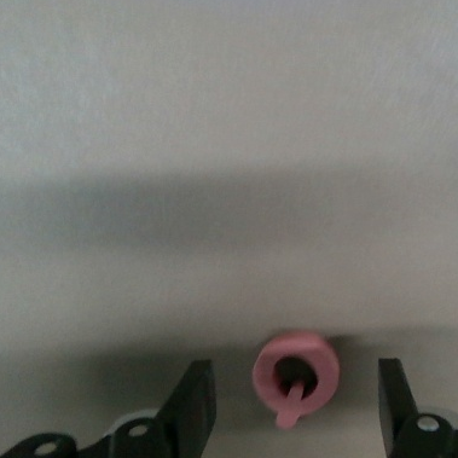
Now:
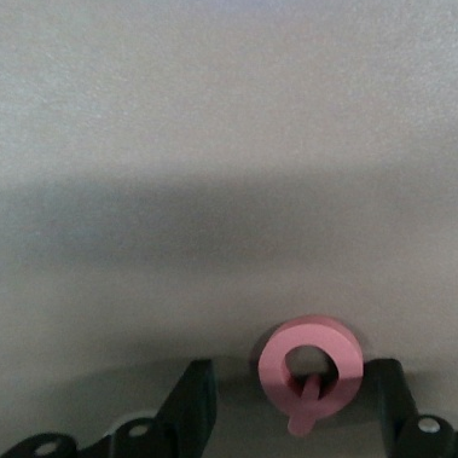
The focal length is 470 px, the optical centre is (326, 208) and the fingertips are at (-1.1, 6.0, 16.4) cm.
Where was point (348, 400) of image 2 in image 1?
[328, 399]
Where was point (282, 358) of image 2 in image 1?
[273, 359]
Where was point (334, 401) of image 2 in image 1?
[316, 400]
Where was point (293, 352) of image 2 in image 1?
[283, 354]
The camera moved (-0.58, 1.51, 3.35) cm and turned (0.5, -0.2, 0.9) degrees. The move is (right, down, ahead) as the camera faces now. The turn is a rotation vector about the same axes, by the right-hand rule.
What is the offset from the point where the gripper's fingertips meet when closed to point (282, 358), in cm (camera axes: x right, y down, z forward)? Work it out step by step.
Same point in image 1: (273, 359)
Lens distortion: small
With the camera's turn undone = (273, 359) rotated by (-0.5, 0.2, -0.9) degrees = (277, 364)
Disparity in y = 364 − 358 = 6 px, too small to triangulate
Estimated depth ≈ 14.4 cm
Right of the camera = (x − centre x) × depth ÷ focal length = (282 − 326) × 14.4 ÷ 470 = -1.3 cm
Down from the camera = (y − centre y) × depth ÷ focal length = (358 − 208) × 14.4 ÷ 470 = 4.6 cm
Offset = (right, down, depth) − fingertips = (-1.3, 4.6, 14.4) − (-1.1, 6.0, 16.4) = (-0.2, -1.4, -2.0) cm
Between the fingers? maybe
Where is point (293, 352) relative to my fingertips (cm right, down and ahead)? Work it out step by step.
Same point in image 1: (283, 354)
Lens distortion: small, but there's too little parallax to triangulate reliably
Estimated depth ≈ 15.2 cm
Right of the camera = (x − centre x) × depth ÷ focal length = (293 − 326) × 15.2 ÷ 470 = -1.1 cm
Down from the camera = (y − centre y) × depth ÷ focal length = (352 − 208) × 15.2 ÷ 470 = 4.7 cm
Offset = (right, down, depth) − fingertips = (-1.1, 4.7, 15.2) − (-1.1, 6.0, 16.4) = (0.0, -1.3, -1.2) cm
Between the fingers? maybe
